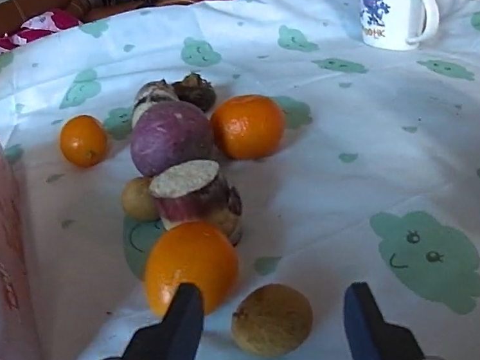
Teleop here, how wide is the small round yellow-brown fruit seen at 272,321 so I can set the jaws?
Around 29mm, I'd say.
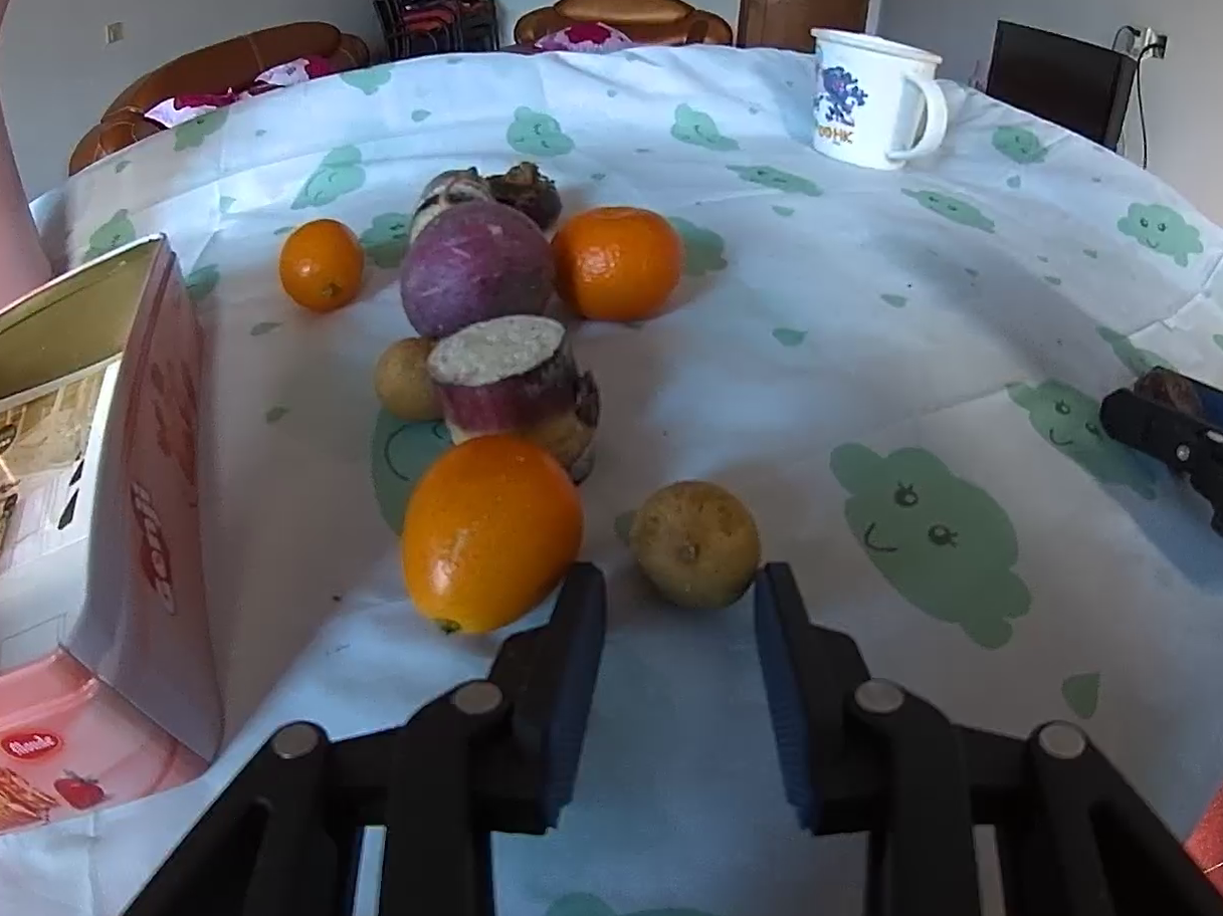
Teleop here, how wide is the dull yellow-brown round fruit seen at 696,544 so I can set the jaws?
Around 27mm, I'd say.
